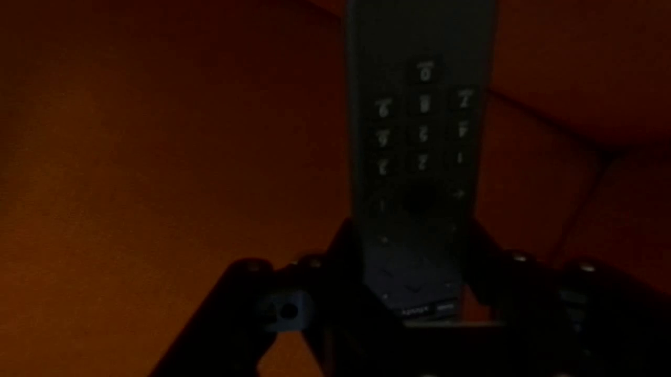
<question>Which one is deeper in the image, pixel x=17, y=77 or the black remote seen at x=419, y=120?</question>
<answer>Pixel x=17, y=77.</answer>
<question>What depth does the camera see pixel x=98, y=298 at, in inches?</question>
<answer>10.5 inches.</answer>
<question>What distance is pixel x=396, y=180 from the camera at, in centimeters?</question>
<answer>12.6 centimeters.</answer>
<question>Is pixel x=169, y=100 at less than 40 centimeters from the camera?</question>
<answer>Yes.</answer>
